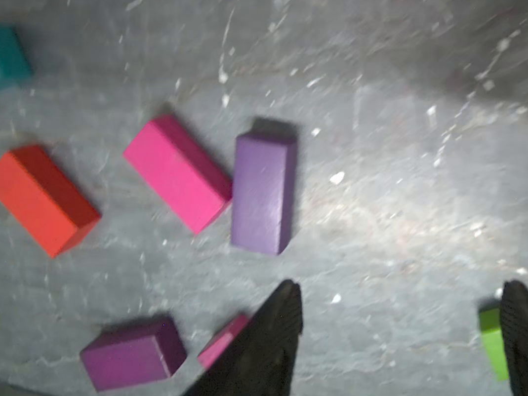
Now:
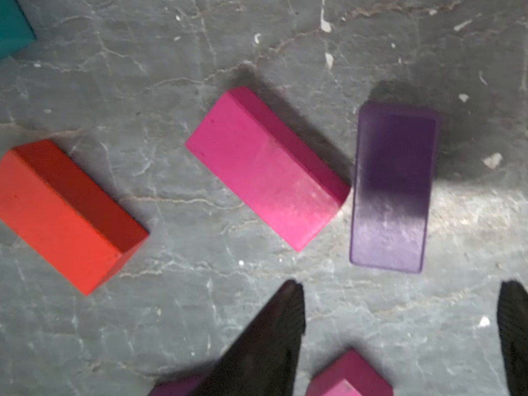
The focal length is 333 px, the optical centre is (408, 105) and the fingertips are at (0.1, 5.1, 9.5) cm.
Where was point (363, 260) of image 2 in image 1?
[241, 246]
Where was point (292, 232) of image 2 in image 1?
[194, 221]
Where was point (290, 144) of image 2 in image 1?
[193, 158]
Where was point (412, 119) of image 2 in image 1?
[269, 147]
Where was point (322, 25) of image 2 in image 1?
[220, 77]
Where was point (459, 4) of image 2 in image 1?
[310, 68]
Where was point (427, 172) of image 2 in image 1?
[280, 184]
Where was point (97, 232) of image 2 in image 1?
[62, 213]
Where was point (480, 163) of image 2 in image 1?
[328, 179]
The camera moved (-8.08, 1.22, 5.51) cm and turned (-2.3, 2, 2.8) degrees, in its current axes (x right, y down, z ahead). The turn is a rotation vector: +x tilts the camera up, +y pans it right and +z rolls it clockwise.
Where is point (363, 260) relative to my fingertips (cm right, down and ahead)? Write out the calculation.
In image 1: (241, 246)
Lens distortion: small
Without the rotation = (241, 246) rotated by (2.3, -2, -2.8) degrees = (236, 241)
Parallax in x = 236 - 363 = -127 px
Pixels from centre = 236 - 408 = -172 px
Depth = (focal length * move right - pixels from centre * move ahead) / parallax = (333 * (-8.08) - (-172) * 5.51) / (-127) = (-2690.64 - (-947.72)) / (-127) = -1742.92 / (-127) = 13.7 cm
Right of the camera ≈ -1.8 cm
Down from the camera ≈ 6.0 cm
Offset = (right, down, depth) - fingertips = (-1.8, 6.0, 13.7) - (0.1, 5.1, 9.5) = (-1.9, 0.9, 4.2) cm
Would the fingertips close on that exact spot? no
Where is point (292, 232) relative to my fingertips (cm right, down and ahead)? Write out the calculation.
In image 1: (194, 221)
Lens distortion: small
Without the rotation = (194, 221) rotated by (2.3, -2, -2.8) degrees = (186, 219)
Parallax in x = 186 - 292 = -106 px
Pixels from centre = 186 - 408 = -222 px
Depth = (focal length * move right - pixels from centre * move ahead) / parallax = (333 * (-8.08) - (-222) * 5.51) / (-106) = (-2690.64 - (-1223.22)) / (-106) = -1467.42 / (-106) = 13.8 cm
Right of the camera ≈ -4.8 cm
Down from the camera ≈ 4.9 cm
Offset = (right, down, depth) - fingertips = (-4.8, 4.9, 13.8) - (0.1, 5.1, 9.5) = (-4.9, -0.2, 4.3) cm
Would the fingertips close on that exact spot? no
